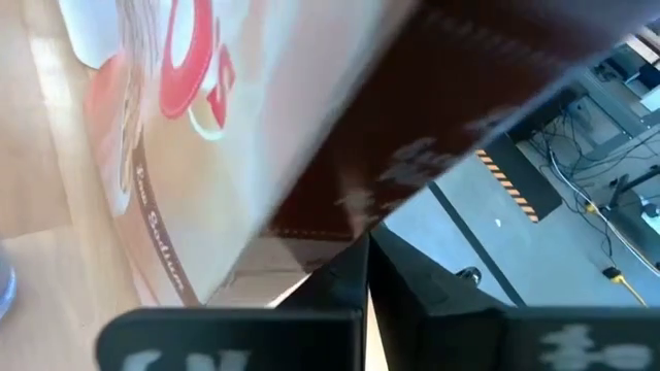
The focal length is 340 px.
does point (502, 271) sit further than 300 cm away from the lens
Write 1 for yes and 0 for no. 0
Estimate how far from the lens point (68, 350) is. 18.2 cm
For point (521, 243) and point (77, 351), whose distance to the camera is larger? point (521, 243)
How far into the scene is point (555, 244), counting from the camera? 183.9 cm
